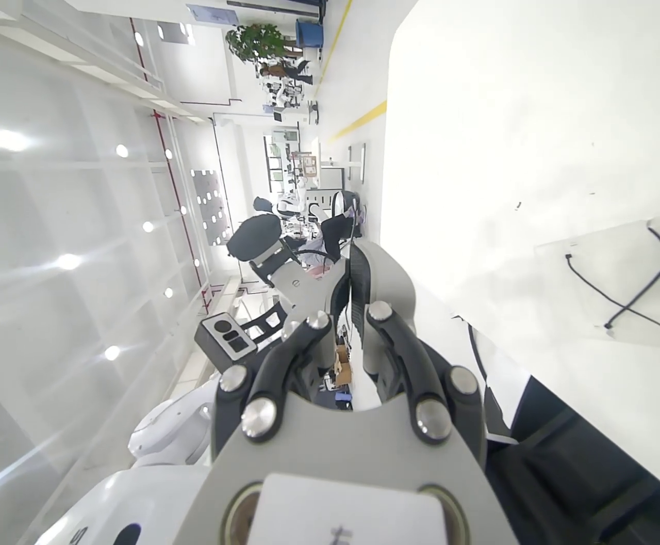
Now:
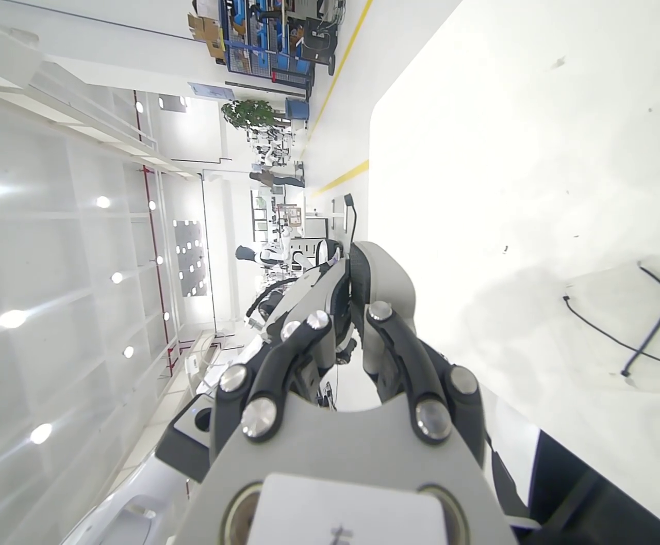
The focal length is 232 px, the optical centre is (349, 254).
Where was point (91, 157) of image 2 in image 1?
[102, 101]
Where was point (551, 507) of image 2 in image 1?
[530, 430]
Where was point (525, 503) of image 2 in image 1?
[508, 426]
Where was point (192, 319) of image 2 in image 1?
[219, 266]
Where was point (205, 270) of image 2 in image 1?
[227, 221]
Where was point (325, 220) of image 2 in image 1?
[341, 169]
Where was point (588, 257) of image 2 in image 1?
[598, 216]
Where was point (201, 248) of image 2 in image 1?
[221, 199]
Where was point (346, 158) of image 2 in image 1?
[365, 97]
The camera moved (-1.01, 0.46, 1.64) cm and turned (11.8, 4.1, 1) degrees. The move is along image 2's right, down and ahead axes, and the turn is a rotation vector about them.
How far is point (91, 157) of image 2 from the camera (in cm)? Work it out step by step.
Match in image 1: (102, 101)
Lens distortion: small
Without the rotation = (102, 101) rotated by (-11.8, -4.1, -1) degrees = (91, 157)
Shift in x = 91 − 91 = 0 px, too small to triangulate
Depth by eye ≈ 453.8 cm
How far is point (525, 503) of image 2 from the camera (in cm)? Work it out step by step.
Match in image 1: (508, 426)
Lens distortion: small
Without the rotation = (508, 426) rotated by (-11.8, -4.1, -1) degrees = (517, 499)
Shift in x = 517 − 525 = -8 px, too small to triangulate
Depth by eye ≈ 59.5 cm
